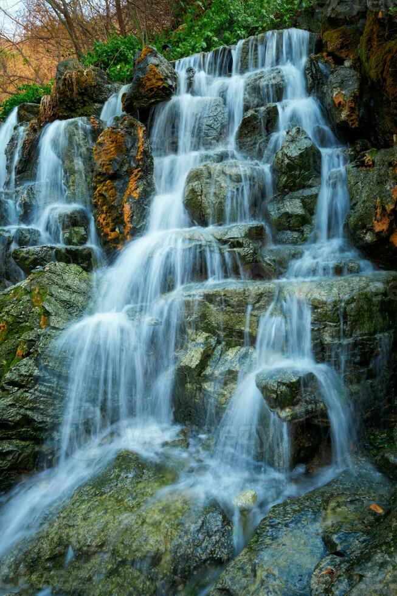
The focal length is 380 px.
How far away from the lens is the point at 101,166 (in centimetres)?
802

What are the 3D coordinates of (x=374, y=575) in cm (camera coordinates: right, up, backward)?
(100, -158, -217)

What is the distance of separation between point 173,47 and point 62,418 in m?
13.6

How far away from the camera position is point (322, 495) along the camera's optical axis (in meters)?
3.30

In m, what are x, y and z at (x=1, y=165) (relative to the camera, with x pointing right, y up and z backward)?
(-5.58, 3.75, -10.77)

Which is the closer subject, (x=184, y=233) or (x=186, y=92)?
(x=184, y=233)

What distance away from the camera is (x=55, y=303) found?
569 centimetres

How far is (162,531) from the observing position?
325 cm

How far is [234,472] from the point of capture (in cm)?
402

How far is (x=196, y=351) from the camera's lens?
16.2ft

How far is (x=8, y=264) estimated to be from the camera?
25.4 feet

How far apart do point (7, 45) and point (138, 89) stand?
1357cm

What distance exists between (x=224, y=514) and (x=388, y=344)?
2.60m

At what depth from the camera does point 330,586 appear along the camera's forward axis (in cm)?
232

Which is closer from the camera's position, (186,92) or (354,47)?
(354,47)

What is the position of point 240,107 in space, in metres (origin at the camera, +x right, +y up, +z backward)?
(1.04, 4.73, -9.42)

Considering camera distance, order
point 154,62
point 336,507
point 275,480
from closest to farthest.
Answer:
point 336,507
point 275,480
point 154,62

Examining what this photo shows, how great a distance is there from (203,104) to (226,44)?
398 cm

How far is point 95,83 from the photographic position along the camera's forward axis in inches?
439

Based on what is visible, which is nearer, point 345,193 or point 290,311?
point 290,311

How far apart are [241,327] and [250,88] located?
7.25m

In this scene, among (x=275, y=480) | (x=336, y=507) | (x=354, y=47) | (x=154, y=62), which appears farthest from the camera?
(x=154, y=62)

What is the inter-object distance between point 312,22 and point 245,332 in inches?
409
